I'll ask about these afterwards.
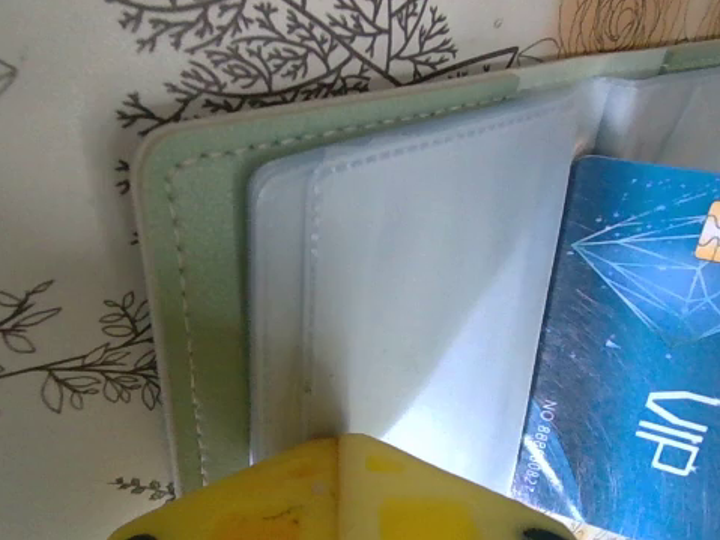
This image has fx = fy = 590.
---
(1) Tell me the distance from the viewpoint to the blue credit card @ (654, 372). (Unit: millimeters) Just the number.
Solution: 114
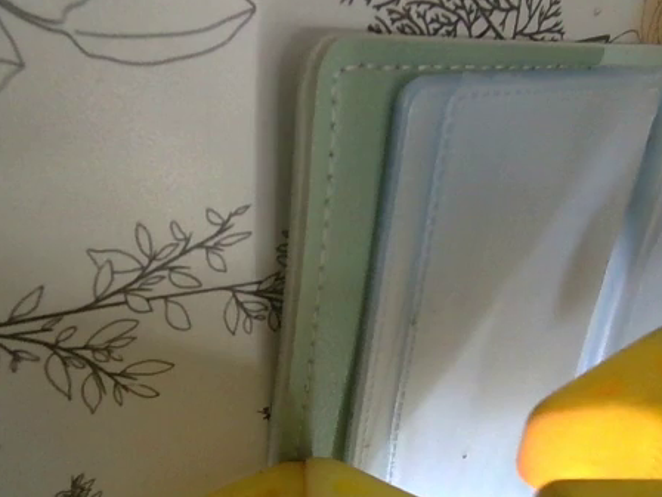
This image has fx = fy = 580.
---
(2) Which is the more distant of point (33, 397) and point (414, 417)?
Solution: point (414, 417)
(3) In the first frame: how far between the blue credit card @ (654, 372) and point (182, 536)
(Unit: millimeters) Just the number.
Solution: 91
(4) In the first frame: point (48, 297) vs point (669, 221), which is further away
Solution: point (669, 221)
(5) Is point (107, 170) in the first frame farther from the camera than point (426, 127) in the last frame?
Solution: No.
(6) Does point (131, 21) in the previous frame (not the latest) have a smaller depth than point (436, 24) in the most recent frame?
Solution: Yes.
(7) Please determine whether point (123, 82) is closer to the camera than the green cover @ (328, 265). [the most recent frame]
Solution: Yes.
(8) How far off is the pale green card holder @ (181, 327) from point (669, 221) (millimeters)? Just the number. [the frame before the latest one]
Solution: 85
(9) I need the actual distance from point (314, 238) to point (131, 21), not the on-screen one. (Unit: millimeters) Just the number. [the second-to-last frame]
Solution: 33
